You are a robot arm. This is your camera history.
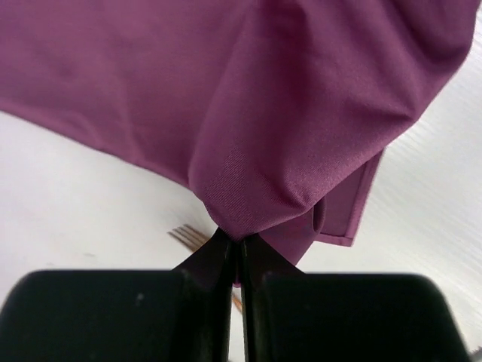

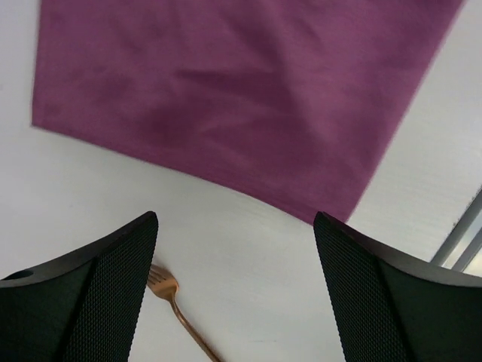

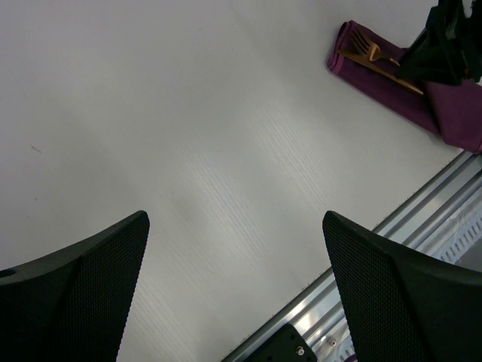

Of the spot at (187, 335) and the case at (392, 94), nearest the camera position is the spot at (187, 335).
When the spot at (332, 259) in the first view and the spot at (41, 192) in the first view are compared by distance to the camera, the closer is the spot at (332, 259) in the first view.
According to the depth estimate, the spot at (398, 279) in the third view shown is 0.08 m from the camera.
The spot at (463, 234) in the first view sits 0.22 m from the camera.
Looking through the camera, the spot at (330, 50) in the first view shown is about 0.17 m away.
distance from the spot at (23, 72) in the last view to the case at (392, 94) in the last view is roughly 0.46 m
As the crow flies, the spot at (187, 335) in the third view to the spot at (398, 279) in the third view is 0.34 m.
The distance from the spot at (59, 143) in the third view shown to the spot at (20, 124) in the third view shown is 0.04 m.
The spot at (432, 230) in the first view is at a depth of 0.22 m.
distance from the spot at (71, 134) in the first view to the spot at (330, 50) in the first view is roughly 0.22 m
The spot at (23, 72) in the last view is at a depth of 0.32 m.
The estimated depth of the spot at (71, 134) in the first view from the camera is 0.25 m.
